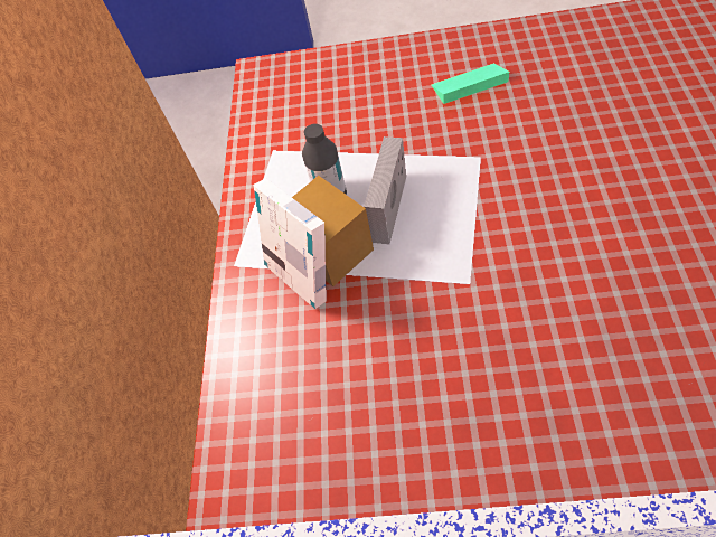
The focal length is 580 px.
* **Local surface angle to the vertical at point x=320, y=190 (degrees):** 90
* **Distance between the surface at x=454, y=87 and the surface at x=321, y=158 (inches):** 13.3
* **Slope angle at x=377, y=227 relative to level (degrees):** 90
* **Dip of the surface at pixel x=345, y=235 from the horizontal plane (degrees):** 89
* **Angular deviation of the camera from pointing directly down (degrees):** 34
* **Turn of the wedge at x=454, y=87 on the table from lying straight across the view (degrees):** 19
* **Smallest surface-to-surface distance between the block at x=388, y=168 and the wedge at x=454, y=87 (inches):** 7.4
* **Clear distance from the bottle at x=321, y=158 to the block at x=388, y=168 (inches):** 2.5
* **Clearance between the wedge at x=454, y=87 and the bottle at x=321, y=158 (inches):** 10.1
